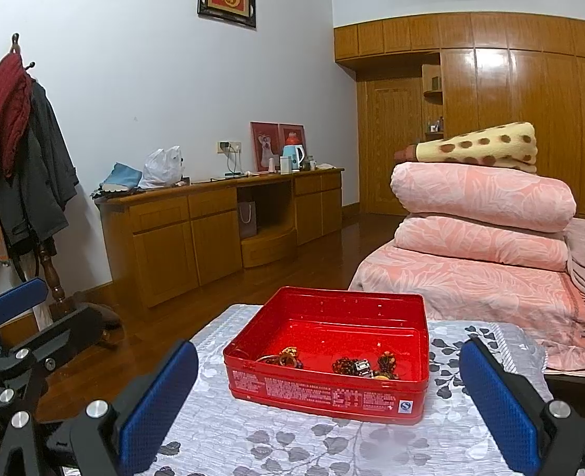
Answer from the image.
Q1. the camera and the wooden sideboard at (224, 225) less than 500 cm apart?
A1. Yep.

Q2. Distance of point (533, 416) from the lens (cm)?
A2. It's 5.4 cm away.

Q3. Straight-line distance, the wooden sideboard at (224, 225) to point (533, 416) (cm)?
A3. My estimate is 200.1 cm.

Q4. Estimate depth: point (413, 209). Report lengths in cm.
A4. Approximately 106.5 cm.

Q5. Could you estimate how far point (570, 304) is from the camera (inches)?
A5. It's roughly 23.5 in from the lens.

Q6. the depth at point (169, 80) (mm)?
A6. 1979 mm.

